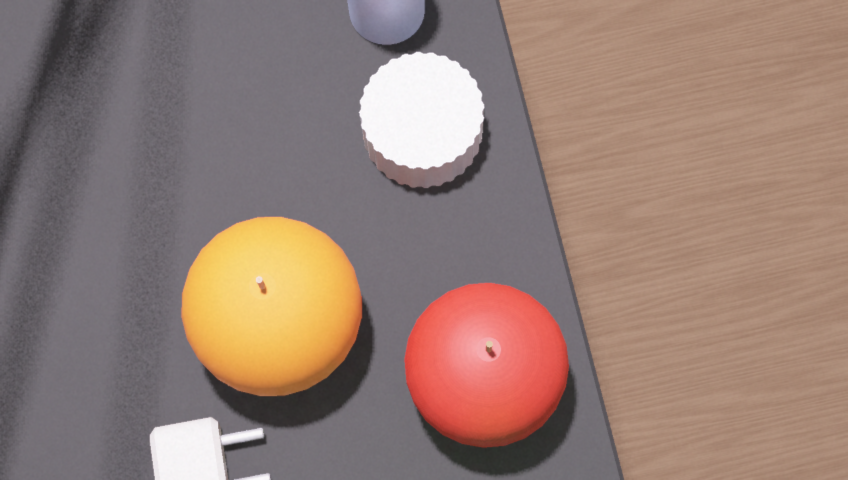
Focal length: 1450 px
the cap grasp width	2.0 in
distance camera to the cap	24.3 in
